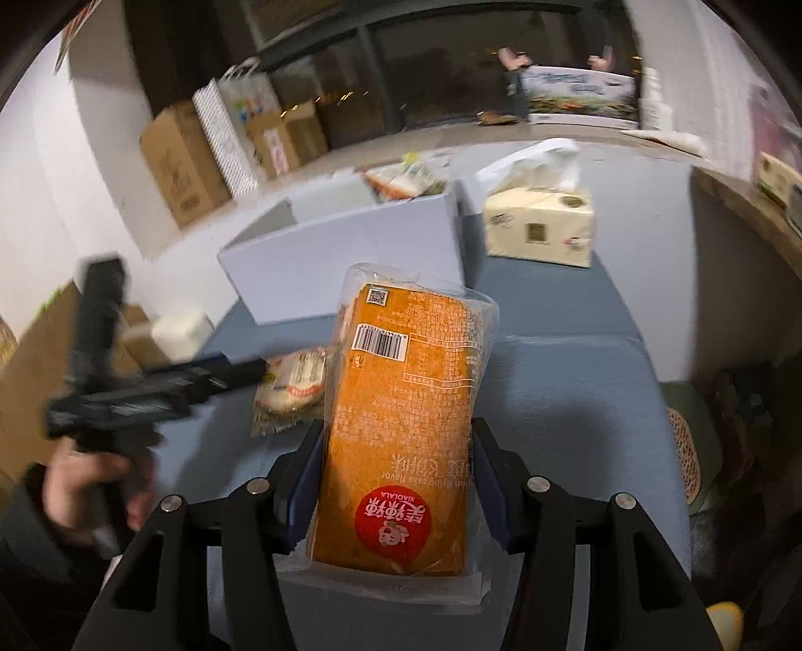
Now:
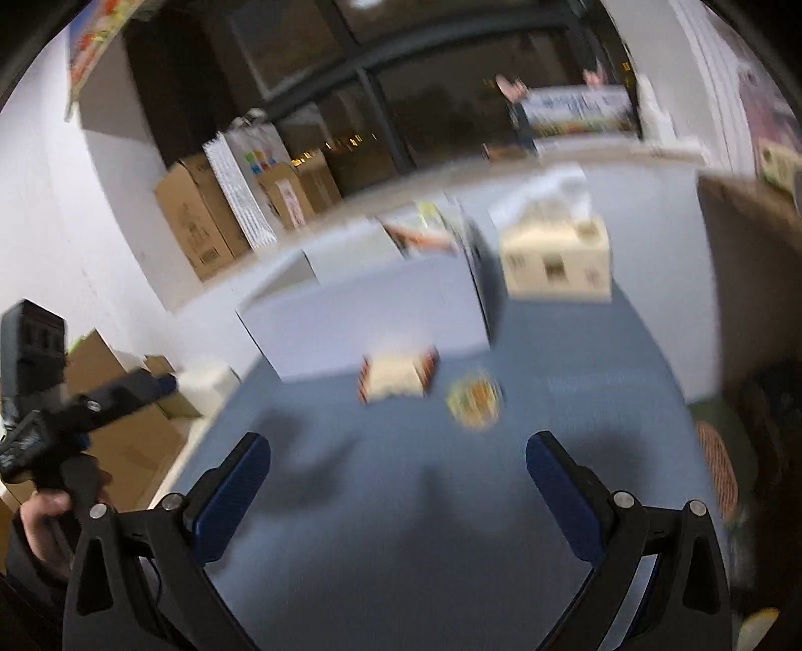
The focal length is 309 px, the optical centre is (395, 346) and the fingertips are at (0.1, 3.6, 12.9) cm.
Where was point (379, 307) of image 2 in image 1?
[356, 251]
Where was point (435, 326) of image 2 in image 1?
[411, 273]
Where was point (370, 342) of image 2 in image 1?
[345, 285]
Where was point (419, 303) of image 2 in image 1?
[397, 249]
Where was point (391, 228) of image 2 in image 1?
[373, 178]
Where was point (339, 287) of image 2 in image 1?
[316, 229]
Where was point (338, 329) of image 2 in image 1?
[315, 271]
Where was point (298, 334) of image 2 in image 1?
[275, 276]
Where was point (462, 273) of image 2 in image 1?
[441, 224]
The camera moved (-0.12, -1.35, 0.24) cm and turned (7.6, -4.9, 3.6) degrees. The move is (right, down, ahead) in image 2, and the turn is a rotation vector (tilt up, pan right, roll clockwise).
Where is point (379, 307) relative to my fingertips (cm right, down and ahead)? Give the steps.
Match in image 1: (356, 251)
Lens distortion: too large to triangulate
Depth by eye ≈ 30.9 cm
Right of the camera = (x − centre x) × depth / focal length = (379 − 395) × 30.9 / 309 = -1.6 cm
Down from the camera = (y − centre y) × depth / focal length = (307 − 346) × 30.9 / 309 = -3.9 cm
From the fingertips = (right, down, depth) − fingertips = (-1.6, -3.9, 30.9) − (0.1, 3.6, 12.9) = (-1.7, -7.5, 18.0) cm
Between the fingers? no
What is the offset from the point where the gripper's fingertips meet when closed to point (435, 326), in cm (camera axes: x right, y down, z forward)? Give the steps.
Match in image 1: (411, 273)
Lens distortion: too large to triangulate
Depth by eye ≈ 31.1 cm
Right of the camera = (x − centre x) × depth / focal length = (435 − 395) × 31.1 / 309 = 4.0 cm
Down from the camera = (y − centre y) × depth / focal length = (326 − 346) × 31.1 / 309 = -2.0 cm
From the fingertips = (right, down, depth) − fingertips = (4.0, -2.0, 31.1) − (0.1, 3.6, 12.9) = (3.9, -5.6, 18.2) cm
Between the fingers? no
